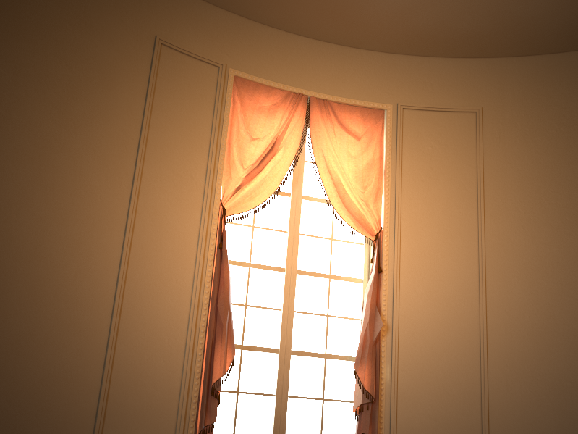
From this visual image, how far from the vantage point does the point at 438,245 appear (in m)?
4.98

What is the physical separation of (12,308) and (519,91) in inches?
164

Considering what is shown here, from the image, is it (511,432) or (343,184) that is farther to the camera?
(343,184)

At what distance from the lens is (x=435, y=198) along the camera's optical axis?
511 cm

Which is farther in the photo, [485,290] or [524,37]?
[524,37]

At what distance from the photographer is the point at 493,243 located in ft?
16.2

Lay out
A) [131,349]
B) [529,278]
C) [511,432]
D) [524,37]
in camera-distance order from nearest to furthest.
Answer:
1. [131,349]
2. [511,432]
3. [529,278]
4. [524,37]

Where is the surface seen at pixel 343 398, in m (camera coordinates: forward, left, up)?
(4.80, -0.41, -1.37)

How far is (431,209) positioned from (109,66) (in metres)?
2.62

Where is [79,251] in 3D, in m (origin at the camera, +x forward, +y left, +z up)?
(4.02, 1.30, -0.21)

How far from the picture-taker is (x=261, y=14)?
517cm

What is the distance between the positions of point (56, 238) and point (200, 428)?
4.93 feet

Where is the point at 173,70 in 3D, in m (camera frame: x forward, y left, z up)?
(4.76, 0.85, 1.07)

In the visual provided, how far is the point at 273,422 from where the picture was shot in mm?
4583

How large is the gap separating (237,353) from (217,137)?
5.27 feet

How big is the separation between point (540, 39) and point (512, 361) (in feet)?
8.48

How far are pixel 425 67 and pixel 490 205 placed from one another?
1.35 meters

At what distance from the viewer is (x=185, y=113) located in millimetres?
4736

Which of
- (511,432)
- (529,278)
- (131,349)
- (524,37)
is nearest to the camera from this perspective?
(131,349)

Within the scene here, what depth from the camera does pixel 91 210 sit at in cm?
413

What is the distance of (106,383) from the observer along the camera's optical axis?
3.94m

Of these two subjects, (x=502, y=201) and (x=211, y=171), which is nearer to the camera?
(x=211, y=171)

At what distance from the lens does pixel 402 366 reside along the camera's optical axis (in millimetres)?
4679
